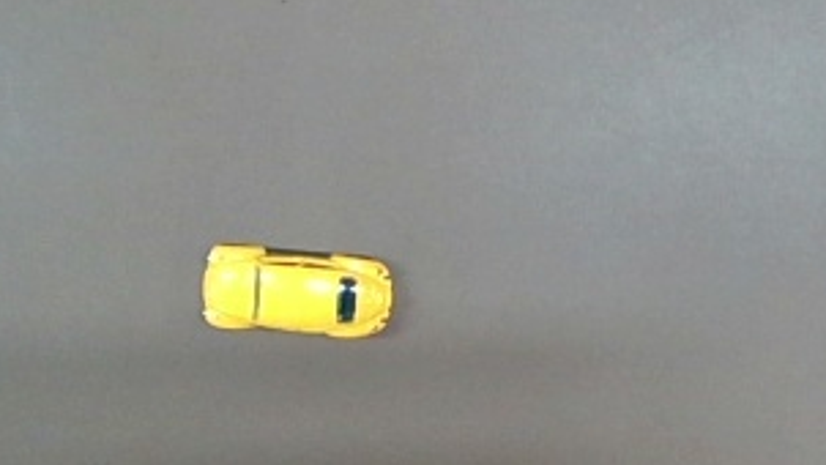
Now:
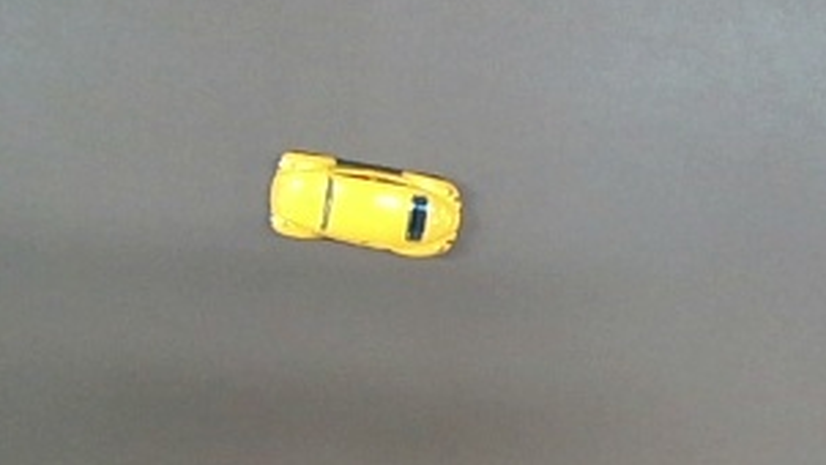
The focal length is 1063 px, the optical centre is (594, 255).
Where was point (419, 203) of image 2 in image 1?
[348, 285]
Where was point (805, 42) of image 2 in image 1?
[716, 93]
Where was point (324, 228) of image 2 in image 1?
[256, 317]
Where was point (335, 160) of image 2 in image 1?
[264, 249]
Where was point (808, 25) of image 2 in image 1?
[717, 77]
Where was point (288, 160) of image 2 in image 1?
[217, 253]
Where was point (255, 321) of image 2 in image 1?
[199, 415]
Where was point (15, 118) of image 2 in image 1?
out of view
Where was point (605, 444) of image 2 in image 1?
out of view
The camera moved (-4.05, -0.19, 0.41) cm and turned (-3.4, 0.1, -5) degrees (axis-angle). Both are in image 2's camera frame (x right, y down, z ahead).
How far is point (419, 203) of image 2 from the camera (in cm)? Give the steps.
Same point in image 1: (348, 285)
Lens distortion: small
With the camera's turn undone = (348, 285) rotated by (3.4, -0.1, 5) degrees = (347, 200)
Parallax in x = 347 - 419 = -72 px
Pixels from centre = 347 - 594 = -247 px
Depth = (focal length × move right - pixels from centre × move ahead) / parallax = (1063 × (-4.05) - (-247) × 0.41) / (-72) = (-4305.15 - (-101.27)) / (-72) = -4203.88 / (-72) = 58.4 cm
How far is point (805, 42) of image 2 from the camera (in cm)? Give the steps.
Same point in image 1: (716, 93)
Lens distortion: small
With the camera's turn undone = (716, 93) rotated by (3.4, -0.1, 5) degrees = (732, 39)
Parallax in x = 732 - 805 = -73 px
Pixels from centre = 732 - 594 = 138 px
Depth = (focal length × move right - pixels from centre × move ahead) / parallax = (1063 × (-4.05) - 138 × 0.41) / (-73) = (-4305.15 - 56.58) / (-73) = -4361.73 / (-73) = 59.7 cm
